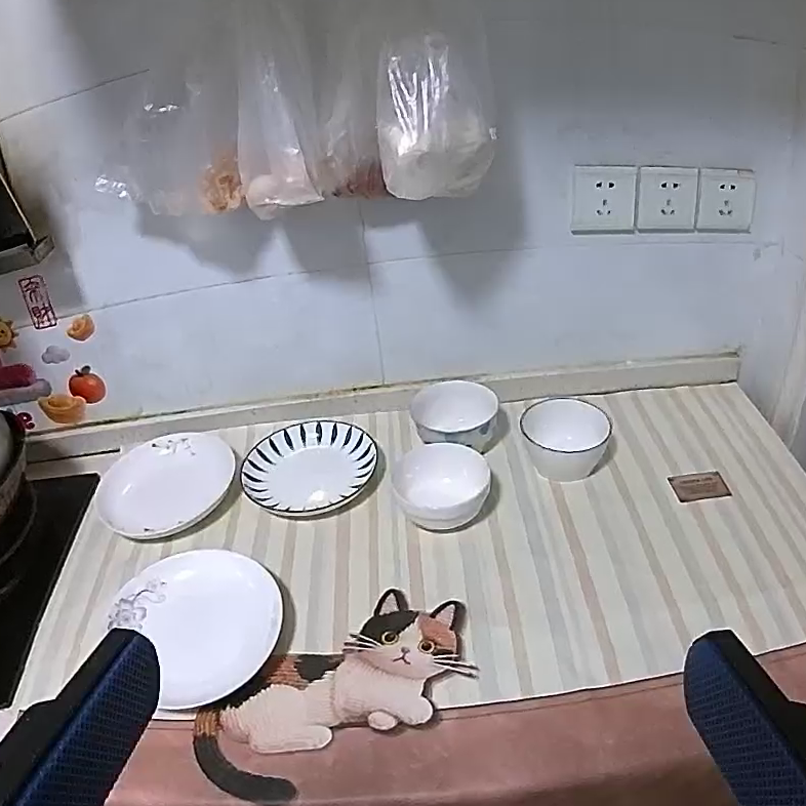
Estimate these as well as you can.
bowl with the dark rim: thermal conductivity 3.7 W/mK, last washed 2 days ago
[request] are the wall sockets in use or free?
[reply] They're all free, with nothing plugged in.
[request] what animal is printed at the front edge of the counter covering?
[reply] It's a calico cat lying down.
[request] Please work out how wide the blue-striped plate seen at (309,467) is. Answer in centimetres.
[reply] The blue-striped plate seen at (309,467) is roughly 19 centimetres across.
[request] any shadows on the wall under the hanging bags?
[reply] Yes, the bags cast soft dark shadows on the wall below them.
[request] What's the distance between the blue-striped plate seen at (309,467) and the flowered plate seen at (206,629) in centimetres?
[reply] The distance separating the blue-striped plate seen at (309,467) and the flowered plate seen at (206,629) is roughly 28 centimetres.
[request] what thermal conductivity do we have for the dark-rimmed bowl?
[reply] It's listed as 3.7 W/mK.
